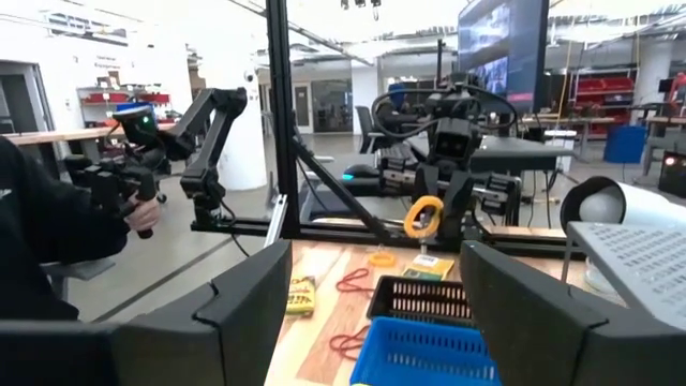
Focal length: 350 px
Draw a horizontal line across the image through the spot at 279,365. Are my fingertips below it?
no
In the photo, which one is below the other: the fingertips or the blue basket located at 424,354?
the blue basket located at 424,354
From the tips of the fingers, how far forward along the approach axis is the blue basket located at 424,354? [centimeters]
21.3cm
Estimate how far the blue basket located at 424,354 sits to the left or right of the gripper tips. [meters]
right by 0.083m
